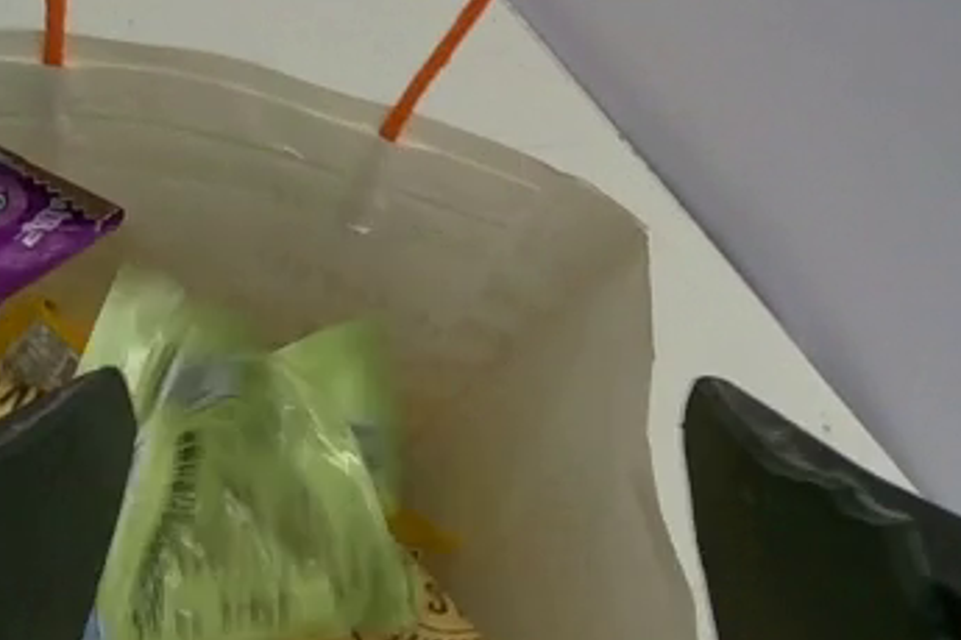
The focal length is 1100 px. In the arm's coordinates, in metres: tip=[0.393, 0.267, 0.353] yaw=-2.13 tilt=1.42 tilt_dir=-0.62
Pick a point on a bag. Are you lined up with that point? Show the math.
Bag: at (502, 276)
Where the gripper would land if lowered vertically: (240, 578)
Error right in the picture ≈ 0.062 m
Error up in the picture ≈ 0.086 m
Picture right, in the arm's axes = (cos(yaw), sin(yaw)) = (cos(-2.13), sin(-2.13)) = (-0.531, -0.848)
Picture up, in the arm's axes = (-sin(yaw), cos(yaw)) = (0.848, -0.531)
Move = error right × picture right + error up × picture up = 0.062 × (-0.531, -0.848) + 0.086 × (0.848, -0.531) = (0.040, -0.098) m
Target = tip + move = (0.393, 0.267) + (0.040, -0.098) = (0.433, 0.169) m
Distance to move = √(0.040² + (-0.098)²) = 0.106 m
Lined up (within 0.02 m)? 0.106 ≥ 0.02, so no
